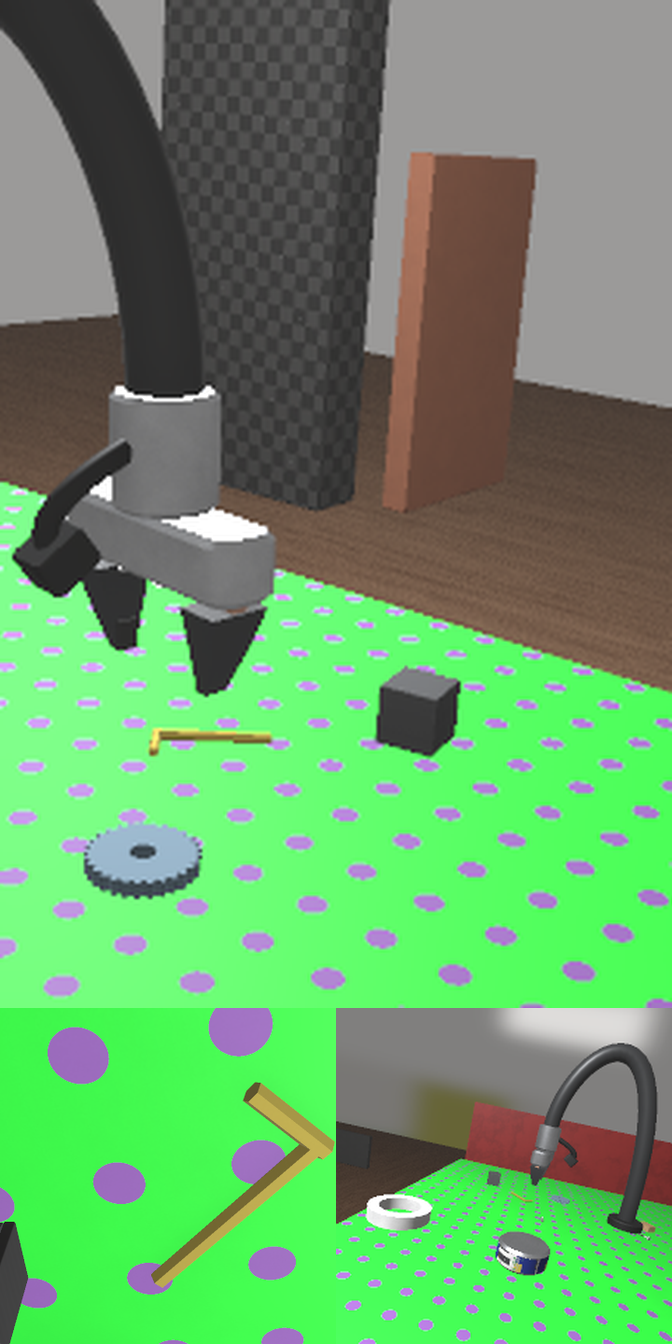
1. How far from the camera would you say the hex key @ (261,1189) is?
15.5 cm
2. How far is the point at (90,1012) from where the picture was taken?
13.2 cm
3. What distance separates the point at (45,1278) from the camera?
18.6 cm
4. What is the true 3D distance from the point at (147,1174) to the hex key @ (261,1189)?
3.2 cm
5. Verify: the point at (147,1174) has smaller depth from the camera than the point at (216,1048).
No
